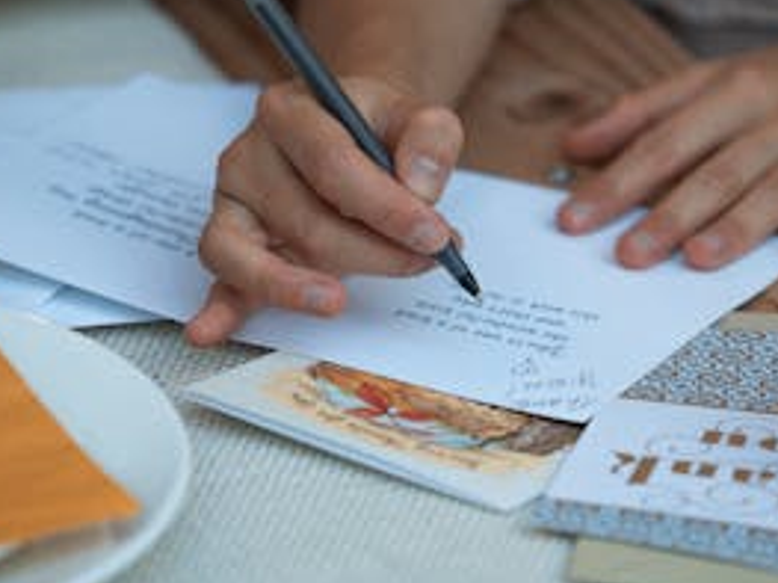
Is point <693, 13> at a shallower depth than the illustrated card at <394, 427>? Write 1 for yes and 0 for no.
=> 0
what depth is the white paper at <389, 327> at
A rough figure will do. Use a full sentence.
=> Relative to the camera, the white paper at <389, 327> sits at a depth of 994 mm.
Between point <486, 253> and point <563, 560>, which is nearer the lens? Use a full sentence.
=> The nearer to the camera, of point <563, 560> and point <486, 253>, is point <563, 560>.
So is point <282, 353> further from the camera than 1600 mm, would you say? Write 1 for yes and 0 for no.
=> 0
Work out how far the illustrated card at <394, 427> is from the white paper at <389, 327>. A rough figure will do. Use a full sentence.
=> Measured in 3D, the distance from the illustrated card at <394, 427> to the white paper at <389, 327> is 77 mm.
